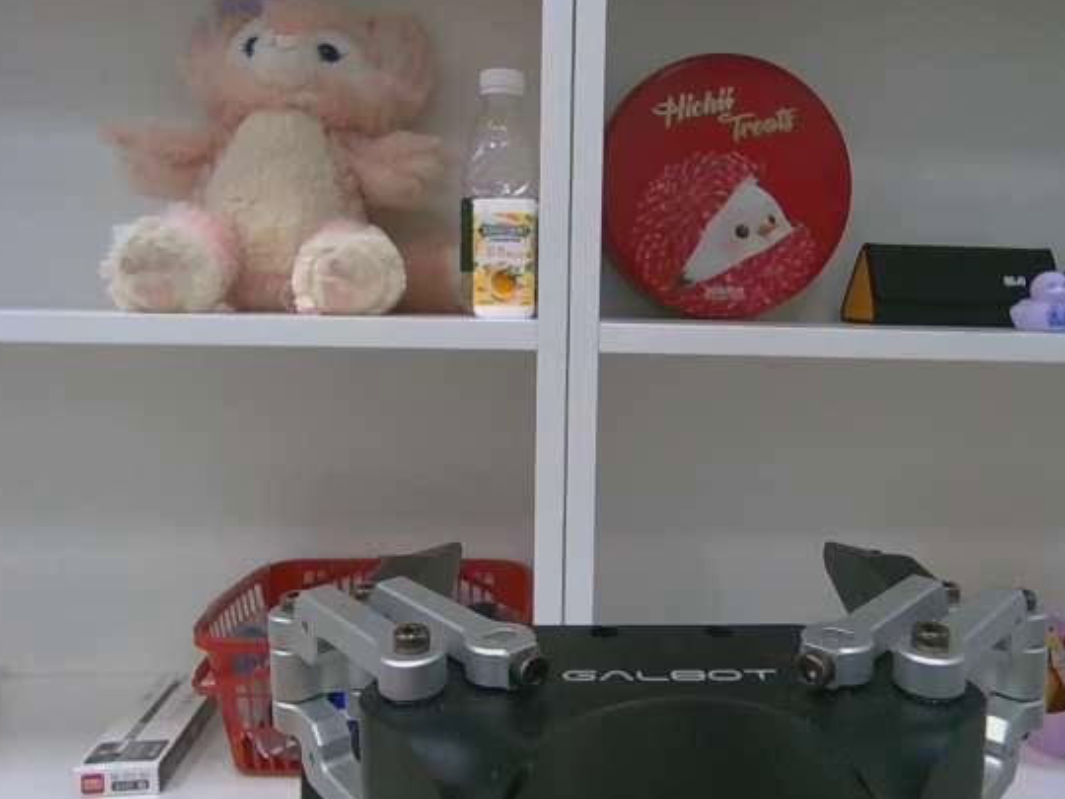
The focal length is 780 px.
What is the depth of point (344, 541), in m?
0.72
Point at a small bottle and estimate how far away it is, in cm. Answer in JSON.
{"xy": [497, 182], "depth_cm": 55.7}
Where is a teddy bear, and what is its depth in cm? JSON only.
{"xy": [306, 83], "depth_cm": 57.6}
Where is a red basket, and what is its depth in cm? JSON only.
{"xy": [231, 673], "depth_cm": 55.2}
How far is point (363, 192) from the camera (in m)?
0.60
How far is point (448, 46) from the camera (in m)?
0.68
